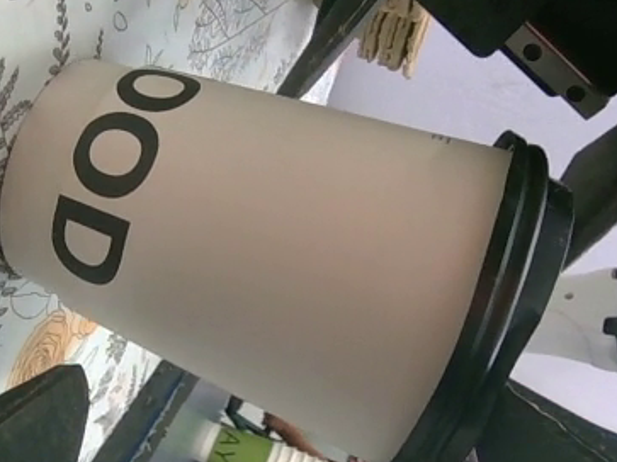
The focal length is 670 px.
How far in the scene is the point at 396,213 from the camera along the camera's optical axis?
0.12 meters

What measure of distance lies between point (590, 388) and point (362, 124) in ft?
2.64

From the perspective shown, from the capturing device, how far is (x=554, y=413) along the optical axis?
0.11 metres

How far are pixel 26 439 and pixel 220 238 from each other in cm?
5.0

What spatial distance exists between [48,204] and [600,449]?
116 millimetres

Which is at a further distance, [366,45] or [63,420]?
[366,45]

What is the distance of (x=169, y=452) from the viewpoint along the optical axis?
0.60 meters

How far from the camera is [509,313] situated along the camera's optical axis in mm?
118

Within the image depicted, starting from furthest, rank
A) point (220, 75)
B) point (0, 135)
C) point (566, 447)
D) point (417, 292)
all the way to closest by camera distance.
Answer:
1. point (220, 75)
2. point (0, 135)
3. point (417, 292)
4. point (566, 447)

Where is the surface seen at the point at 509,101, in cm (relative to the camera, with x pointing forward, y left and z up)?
(81.2, -23.5, 15.1)

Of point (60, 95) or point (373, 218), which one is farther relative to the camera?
point (60, 95)

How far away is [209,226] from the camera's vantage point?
130mm

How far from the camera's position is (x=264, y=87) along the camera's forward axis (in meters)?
0.41

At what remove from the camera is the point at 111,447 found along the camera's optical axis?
14.23 inches

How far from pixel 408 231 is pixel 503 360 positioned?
1.14 inches

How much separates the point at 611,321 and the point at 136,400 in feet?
1.06

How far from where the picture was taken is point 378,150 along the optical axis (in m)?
0.14

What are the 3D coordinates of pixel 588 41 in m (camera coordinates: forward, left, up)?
(0.220, -0.089, 0.059)

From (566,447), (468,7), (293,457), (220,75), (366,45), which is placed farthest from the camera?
(293,457)

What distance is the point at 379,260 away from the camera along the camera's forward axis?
0.400 feet

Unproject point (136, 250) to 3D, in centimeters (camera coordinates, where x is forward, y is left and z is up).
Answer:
(13.6, 3.5, -0.4)
